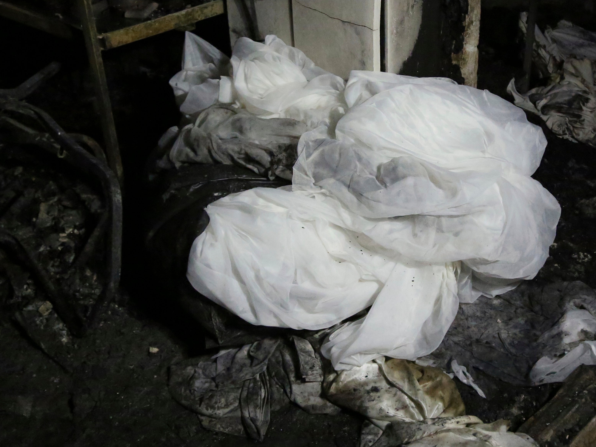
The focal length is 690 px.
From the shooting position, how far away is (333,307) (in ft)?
8.17

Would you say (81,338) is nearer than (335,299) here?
No

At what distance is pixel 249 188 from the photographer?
2.69 meters

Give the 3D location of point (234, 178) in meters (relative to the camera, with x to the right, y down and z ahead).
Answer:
(-0.25, -0.18, 2.77)

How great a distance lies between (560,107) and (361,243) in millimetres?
2518

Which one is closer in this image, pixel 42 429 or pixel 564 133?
pixel 42 429

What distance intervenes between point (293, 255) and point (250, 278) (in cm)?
17

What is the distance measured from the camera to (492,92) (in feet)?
14.4

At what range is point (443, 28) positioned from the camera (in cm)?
327

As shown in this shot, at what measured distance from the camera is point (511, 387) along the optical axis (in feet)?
8.57

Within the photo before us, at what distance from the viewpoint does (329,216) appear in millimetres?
2481

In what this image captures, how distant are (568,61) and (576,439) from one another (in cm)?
307

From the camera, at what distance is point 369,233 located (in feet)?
8.06

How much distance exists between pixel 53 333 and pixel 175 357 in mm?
567

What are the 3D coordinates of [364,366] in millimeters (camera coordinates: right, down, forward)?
(243, 519, 2502)

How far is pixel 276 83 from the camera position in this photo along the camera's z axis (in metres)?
2.97

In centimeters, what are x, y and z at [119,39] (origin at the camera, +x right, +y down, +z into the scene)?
(-76, -79, 302)

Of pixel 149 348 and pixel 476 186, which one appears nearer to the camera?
pixel 476 186

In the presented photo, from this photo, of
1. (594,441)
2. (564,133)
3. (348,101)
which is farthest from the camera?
(564,133)

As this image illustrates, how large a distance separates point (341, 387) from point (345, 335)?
0.18 metres

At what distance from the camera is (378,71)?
9.78 feet

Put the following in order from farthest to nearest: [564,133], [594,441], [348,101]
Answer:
1. [564,133]
2. [348,101]
3. [594,441]

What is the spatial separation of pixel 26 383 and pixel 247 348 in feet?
2.97
